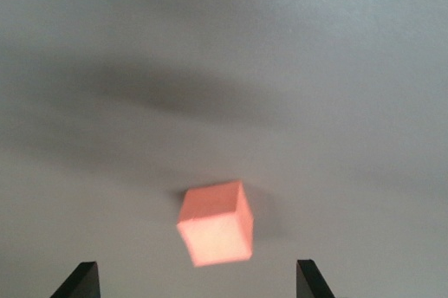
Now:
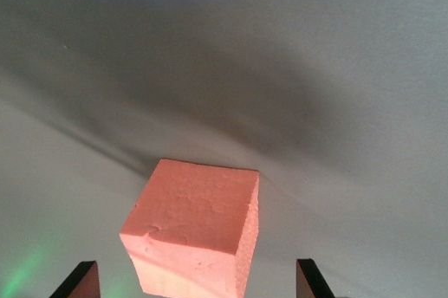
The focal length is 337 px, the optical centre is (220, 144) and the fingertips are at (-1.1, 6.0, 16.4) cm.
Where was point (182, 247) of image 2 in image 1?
[209, 219]
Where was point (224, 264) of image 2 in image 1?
[232, 222]
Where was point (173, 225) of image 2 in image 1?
[203, 211]
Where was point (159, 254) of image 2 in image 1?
[200, 229]
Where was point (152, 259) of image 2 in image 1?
[197, 234]
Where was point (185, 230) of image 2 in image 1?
[209, 211]
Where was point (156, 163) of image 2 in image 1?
[185, 193]
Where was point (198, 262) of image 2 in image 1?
[219, 225]
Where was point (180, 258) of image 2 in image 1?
[210, 228]
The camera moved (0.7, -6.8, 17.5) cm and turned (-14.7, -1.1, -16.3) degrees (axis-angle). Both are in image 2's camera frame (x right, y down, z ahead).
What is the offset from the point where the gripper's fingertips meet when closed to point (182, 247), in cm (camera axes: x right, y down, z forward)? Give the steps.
Same point in image 1: (209, 219)
Lens distortion: small
Without the rotation = (209, 219) rotated by (14.7, 1.1, 16.3) degrees = (208, 127)
Disparity in y = 127 - 247 = -120 px
Pixels from centre = 127 - 144 = -17 px
Depth = (focal length * move down - pixels from centre * move ahead) / disparity = (337 * (-6.8) - (-17) * 17.5) / (-120) = (-2291.6 - (-297.5)) / (-120) = -1994.1 / (-120) = 16.6 cm
Right of the camera = (x - centre x) * depth / focal length = (182 - 220) * 16.6 / 337 = -1.9 cm
Down from the camera = (y - centre y) * depth / focal length = (247 - 144) * 16.6 / 337 = 5.1 cm
Offset = (right, down, depth) - fingertips = (-1.9, 5.1, 16.6) - (-1.1, 6.0, 16.4) = (-0.8, -0.9, 0.2) cm
Between the fingers? yes
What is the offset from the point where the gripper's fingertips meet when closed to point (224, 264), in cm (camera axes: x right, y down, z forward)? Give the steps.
Same point in image 1: (232, 222)
Lens distortion: small
Without the rotation = (232, 222) rotated by (14.7, 1.1, 16.3) degrees = (228, 136)
Disparity in y = 136 - 264 = -128 px
Pixels from centre = 136 - 144 = -8 px
Depth = (focal length * move down - pixels from centre * move ahead) / disparity = (337 * (-6.8) - (-8) * 17.5) / (-128) = (-2291.6 - (-140)) / (-128) = -2151.6 / (-128) = 16.8 cm
Right of the camera = (x - centre x) * depth / focal length = (224 - 220) * 16.8 / 337 = 0.2 cm
Down from the camera = (y - centre y) * depth / focal length = (264 - 144) * 16.8 / 337 = 6.0 cm
Offset = (right, down, depth) - fingertips = (0.2, 6.0, 16.8) - (-1.1, 6.0, 16.4) = (1.3, 0.0, 0.4) cm
Between the fingers? yes
